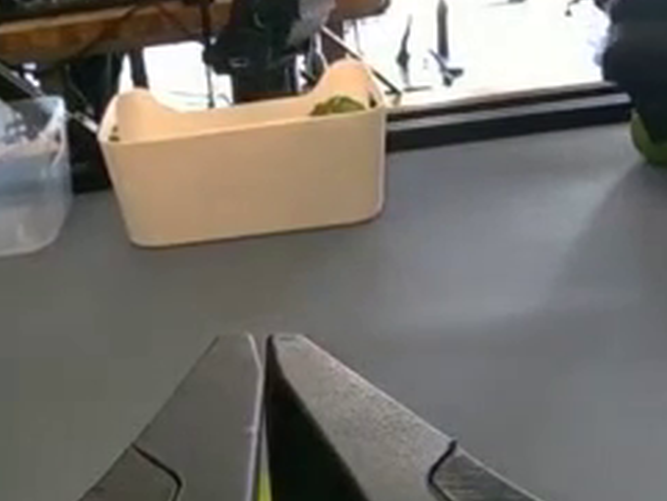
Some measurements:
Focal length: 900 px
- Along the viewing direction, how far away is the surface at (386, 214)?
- 63.2 centimetres
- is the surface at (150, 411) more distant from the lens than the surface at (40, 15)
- No
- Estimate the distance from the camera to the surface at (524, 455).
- 38.7 centimetres
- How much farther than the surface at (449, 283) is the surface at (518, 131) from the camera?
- 23.0 centimetres
